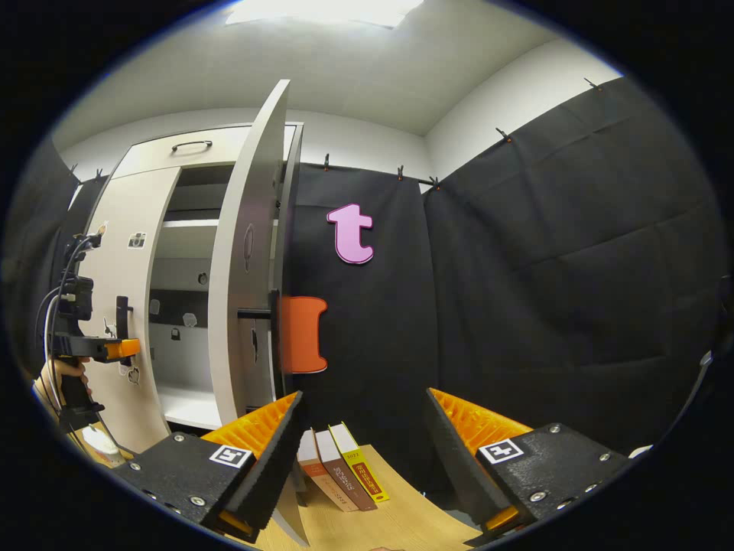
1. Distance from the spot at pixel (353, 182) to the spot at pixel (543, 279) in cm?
67.0cm
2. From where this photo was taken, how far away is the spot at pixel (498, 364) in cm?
55.6cm
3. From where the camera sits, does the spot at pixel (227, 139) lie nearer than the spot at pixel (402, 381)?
yes
